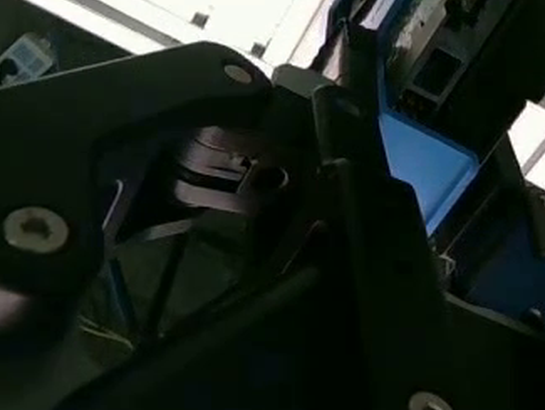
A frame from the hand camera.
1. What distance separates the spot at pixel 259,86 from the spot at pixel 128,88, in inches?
0.9 inches
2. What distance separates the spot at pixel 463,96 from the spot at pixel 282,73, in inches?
1.4 inches
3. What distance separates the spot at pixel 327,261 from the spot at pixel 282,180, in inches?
1.1 inches
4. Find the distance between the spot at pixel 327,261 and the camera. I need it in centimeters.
8.7 centimeters
